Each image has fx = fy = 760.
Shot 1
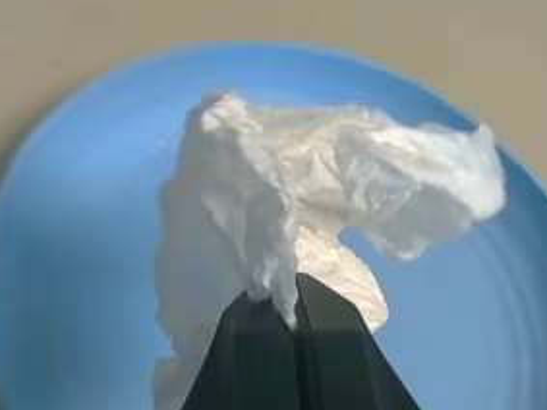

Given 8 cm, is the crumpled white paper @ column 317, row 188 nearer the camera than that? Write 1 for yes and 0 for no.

0

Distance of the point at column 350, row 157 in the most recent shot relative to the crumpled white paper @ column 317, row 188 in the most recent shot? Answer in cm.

Approximately 0.8 cm

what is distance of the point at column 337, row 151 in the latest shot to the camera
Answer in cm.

Approximately 13.8 cm

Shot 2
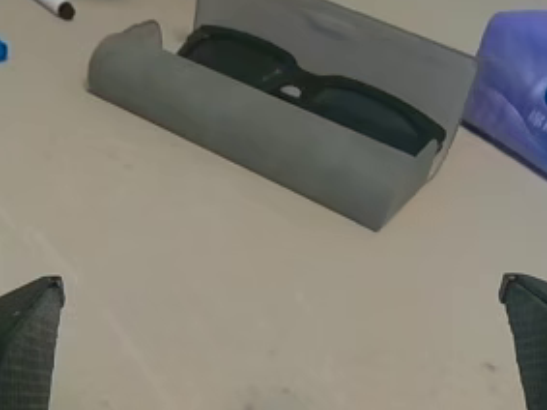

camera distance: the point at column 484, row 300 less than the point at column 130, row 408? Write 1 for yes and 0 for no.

0

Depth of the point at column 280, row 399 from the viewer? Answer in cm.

Approximately 23.0 cm

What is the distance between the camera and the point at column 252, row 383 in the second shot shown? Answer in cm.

Approximately 23.3 cm

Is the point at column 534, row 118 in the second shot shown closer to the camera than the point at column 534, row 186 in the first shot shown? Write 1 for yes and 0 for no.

0

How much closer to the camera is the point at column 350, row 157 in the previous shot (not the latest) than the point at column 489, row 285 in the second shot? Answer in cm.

17.3 cm

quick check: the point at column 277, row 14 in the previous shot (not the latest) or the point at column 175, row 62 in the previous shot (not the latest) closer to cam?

The point at column 175, row 62 in the previous shot (not the latest)

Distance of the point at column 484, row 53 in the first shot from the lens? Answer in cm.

Approximately 35.6 cm

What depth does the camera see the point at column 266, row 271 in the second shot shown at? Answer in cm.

Approximately 28.3 cm

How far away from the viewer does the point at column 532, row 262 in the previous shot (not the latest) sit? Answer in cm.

Approximately 27.5 cm

